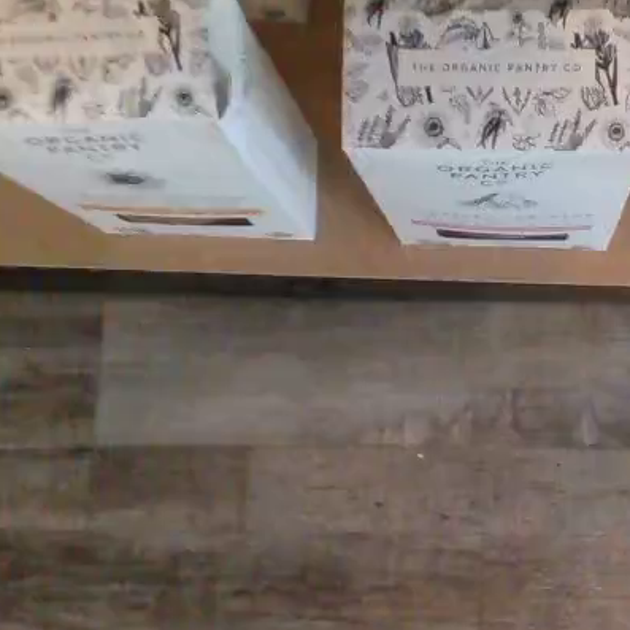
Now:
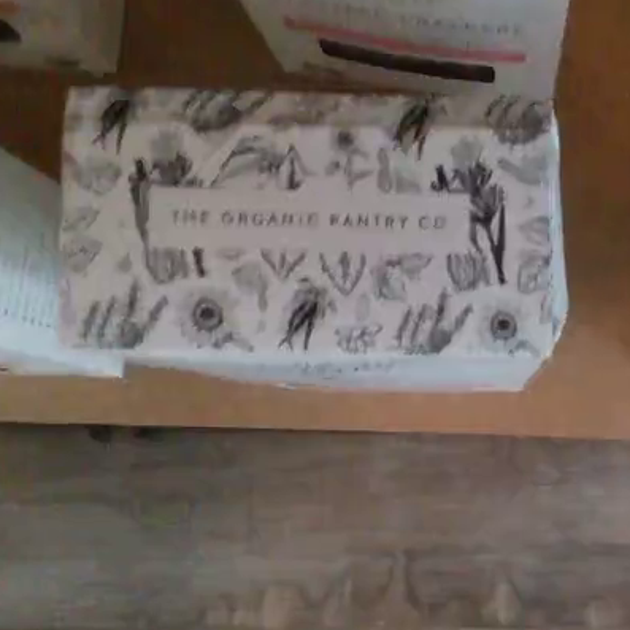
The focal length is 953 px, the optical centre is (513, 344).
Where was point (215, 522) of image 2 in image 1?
[367, 367]
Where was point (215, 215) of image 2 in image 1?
[438, 65]
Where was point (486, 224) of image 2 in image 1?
[605, 68]
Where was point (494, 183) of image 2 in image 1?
[610, 42]
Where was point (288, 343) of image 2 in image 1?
[482, 145]
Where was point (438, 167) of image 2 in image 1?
[575, 33]
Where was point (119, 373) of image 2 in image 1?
[312, 238]
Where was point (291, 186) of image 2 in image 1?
[484, 47]
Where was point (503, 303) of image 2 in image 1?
[616, 118]
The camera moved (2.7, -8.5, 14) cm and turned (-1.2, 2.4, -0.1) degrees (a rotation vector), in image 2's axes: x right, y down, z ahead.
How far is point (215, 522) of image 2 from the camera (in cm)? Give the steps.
In image 1: (367, 367)
Lens distortion: small
Corrected for the turn = (367, 367) rotated by (1.2, -2.4, 0.1) degrees = (326, 347)
Parallax in y = 347 − 522 = -175 px
Pixels from centre = 347 − 344 = 3 px
Depth = (focal length × move down − pixels from centre × move ahead) ÷ parallax = (953 × (-8.5) − 3 × 14) ÷ (-175) = (-8100.5 − 42) ÷ (-175) = -8142.5 ÷ (-175) = 46.5 cm
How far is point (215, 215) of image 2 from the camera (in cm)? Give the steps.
In image 1: (438, 65)
Lens distortion: small
Corrected for the turn = (438, 65) rotated by (1.2, -2.4, 0.1) degrees = (398, 42)
Parallax in x = 398 − 215 = 183 px
Pixels from centre = 398 − 513 = -115 px
Depth = (focal length × move right − pixels from centre × move ahead) ÷ parallax = (953 × 2.7 − (-115) × 14) ÷ 183 = (2573.1 − (-1610)) ÷ 183 = 4183.1 ÷ 183 = 22.9 cm
